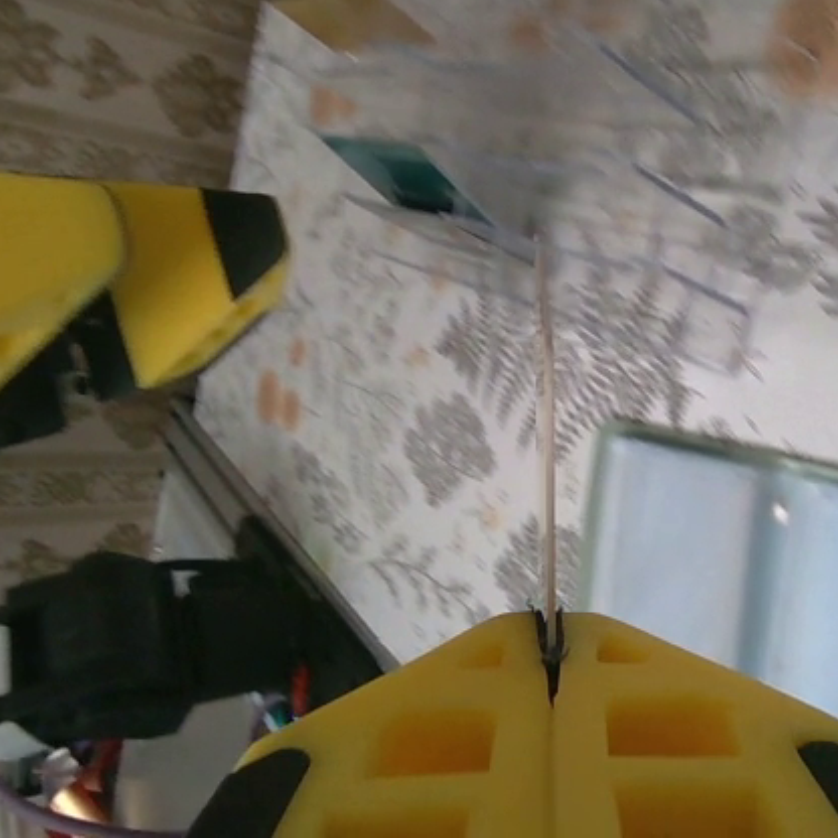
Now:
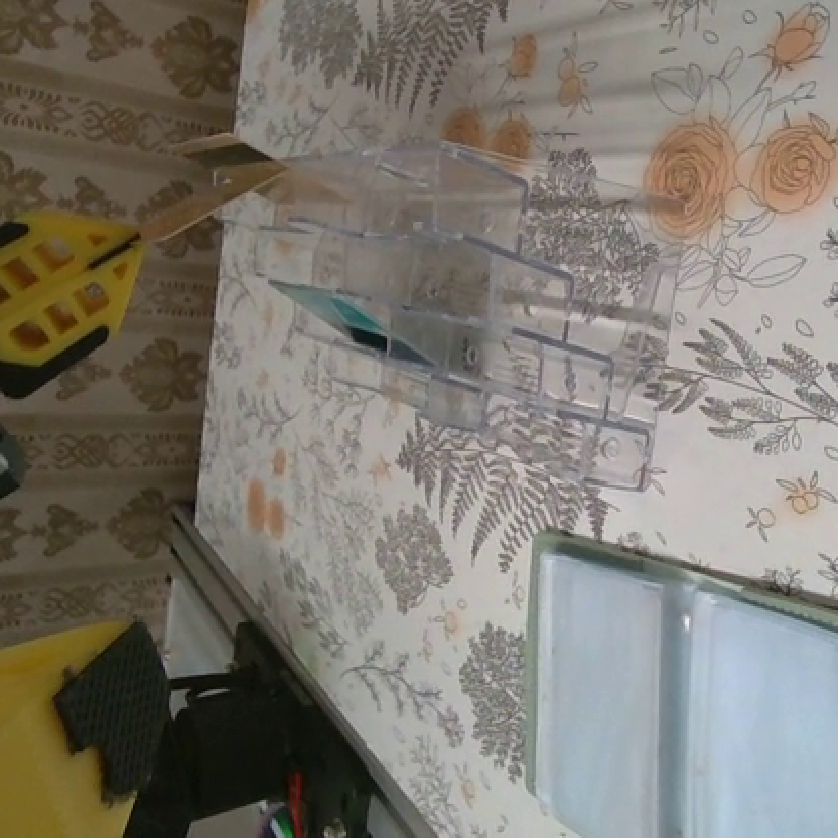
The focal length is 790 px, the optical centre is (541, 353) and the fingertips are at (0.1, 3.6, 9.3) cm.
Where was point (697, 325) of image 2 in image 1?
[819, 196]
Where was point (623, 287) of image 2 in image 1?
[729, 156]
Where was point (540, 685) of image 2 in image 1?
[597, 577]
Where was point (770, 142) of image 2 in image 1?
out of view
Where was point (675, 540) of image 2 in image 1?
[770, 427]
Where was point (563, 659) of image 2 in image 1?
[627, 550]
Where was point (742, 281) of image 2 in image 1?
out of view
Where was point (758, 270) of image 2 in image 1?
out of view
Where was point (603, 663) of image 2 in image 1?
[675, 554]
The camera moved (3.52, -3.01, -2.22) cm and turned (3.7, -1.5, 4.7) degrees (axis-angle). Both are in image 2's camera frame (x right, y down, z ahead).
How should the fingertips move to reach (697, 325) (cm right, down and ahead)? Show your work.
Match in image 1: (819, 196)
Lens distortion: small
Corrected for the turn = (819, 196) rotated by (-3.7, 1.5, -4.7) degrees = (827, 224)
Disparity in x = 827 - 697 = 130 px
Pixels from centre = 827 - 541 = 286 px
Depth = (focal length * move right - pixels from centre * move ahead) / disparity = (790 * 3.52 - 286 * (-2.22)) / 130 = (2780.8 - (-634.92)) / 130 = 3415.72 / 130 = 26.3 cm
Right of the camera = (x - centre x) * depth / focal length = (697 - 541) * 26.3 / 790 = 5.2 cm
Down from the camera = (y - centre y) * depth / focal length = (325 - 353) * 26.3 / 790 = -0.9 cm
Offset = (right, down, depth) - fingertips = (5.2, -0.9, 26.3) - (0.1, 3.6, 9.3) = (5.1, -4.5, 17.0) cm
If I closed now, would that point be between the fingertips? no
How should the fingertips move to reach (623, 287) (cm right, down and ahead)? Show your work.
Match in image 1: (729, 156)
Lens distortion: small
Corrected for the turn = (729, 156) rotated by (-3.7, 1.5, -4.7) degrees = (733, 193)
Disparity in x = 733 - 623 = 110 px
Pixels from centre = 733 - 541 = 192 px
Depth = (focal length * move right - pixels from centre * move ahead) / disparity = (790 * 3.52 - 192 * (-2.22)) / 110 = (2780.8 - (-426.24)) / 110 = 3207.04 / 110 = 29.2 cm
Right of the camera = (x - centre x) * depth / focal length = (623 - 541) * 29.2 / 790 = 3.0 cm
Down from the camera = (y - centre y) * depth / focal length = (287 - 353) * 29.2 / 790 = -2.4 cm
Offset = (right, down, depth) - fingertips = (3.0, -2.4, 29.2) - (0.1, 3.6, 9.3) = (2.9, -6.0, 19.9) cm
If I closed now, would that point be between the fingertips? no
